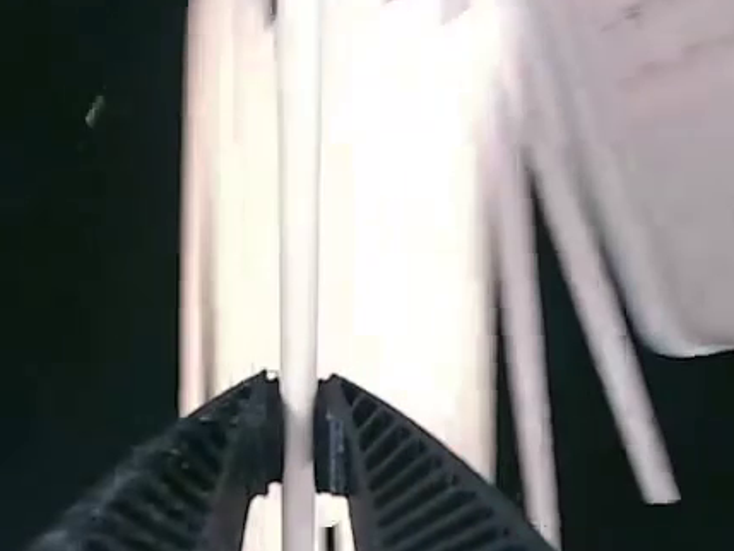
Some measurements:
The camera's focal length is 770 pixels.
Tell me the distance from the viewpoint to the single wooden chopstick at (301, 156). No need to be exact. 5 in.
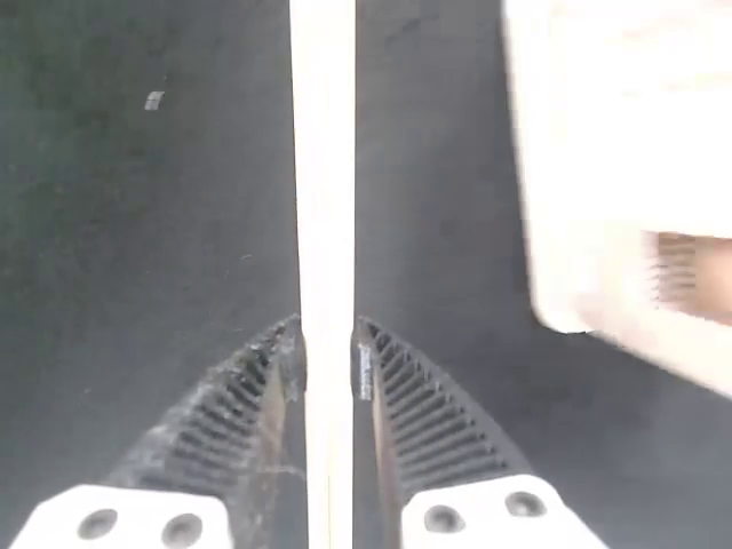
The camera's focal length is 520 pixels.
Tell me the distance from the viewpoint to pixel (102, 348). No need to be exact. 7 in.
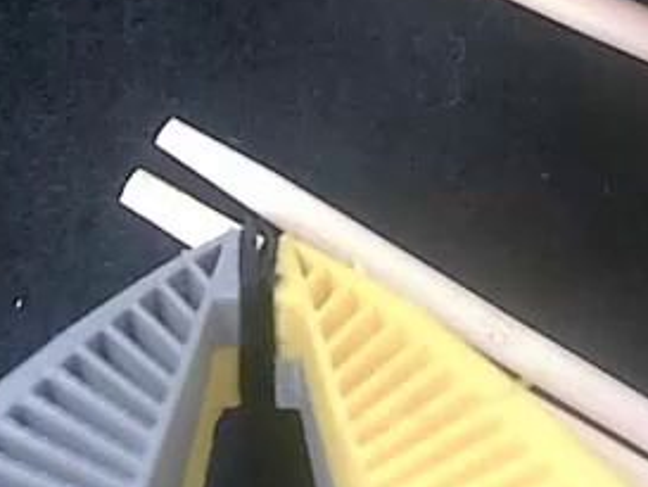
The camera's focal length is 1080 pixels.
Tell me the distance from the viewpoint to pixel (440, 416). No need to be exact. 4 in.
